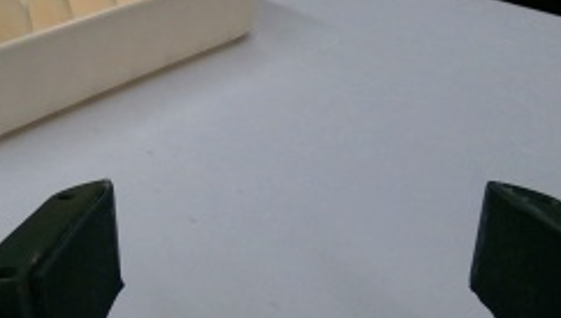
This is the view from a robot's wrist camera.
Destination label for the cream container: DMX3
<question>How far does the tray @ column 49, row 29 lie from the point of view of this shot (centimetres)? Answer in a sentence.</question>
<answer>In camera coordinates, the tray @ column 49, row 29 has a depth of 23.5 centimetres.</answer>
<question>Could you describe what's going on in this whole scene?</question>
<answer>Two dark gripper fingers reach in from the lower left and lower right corners, with an empty stretch of pale surface between them. In the upper left, part of a cream-coloured container is visible, with some light tan contents inside.</answer>
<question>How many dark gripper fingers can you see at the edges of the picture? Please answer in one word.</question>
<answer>Two</answer>
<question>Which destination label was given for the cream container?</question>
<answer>DMX3</answer>
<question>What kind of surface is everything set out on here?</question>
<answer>A plain, pale grey-white surface</answer>
